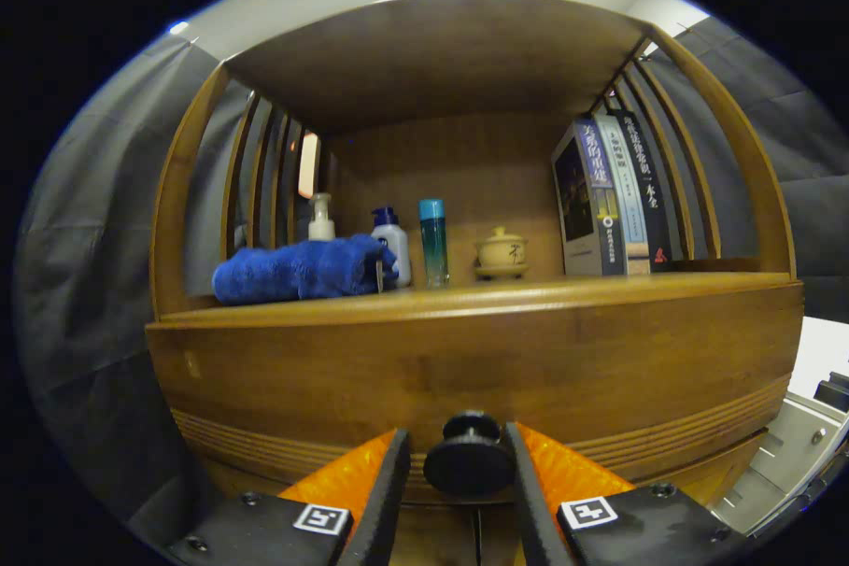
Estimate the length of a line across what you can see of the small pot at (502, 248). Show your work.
Actual size ≈ 7.1 cm
Edges: (478, 249), (525, 245)
Size in pixels = √((525 − 478)² + (249 − 245)²) = 47 px
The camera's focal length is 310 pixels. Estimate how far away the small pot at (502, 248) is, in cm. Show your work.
Distance from the camera = focal length × actual size ÷ size in pixels = 310 × 7.1 ÷ 47 = 46.8 cm
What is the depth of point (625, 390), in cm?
15.6
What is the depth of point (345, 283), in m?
0.254
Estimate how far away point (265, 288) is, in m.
0.247
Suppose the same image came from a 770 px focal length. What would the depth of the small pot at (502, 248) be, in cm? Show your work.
Distance from the camera = focal length × actual size ÷ size in pixels = 770 × 7.1 ÷ 47 = 116.3 cm
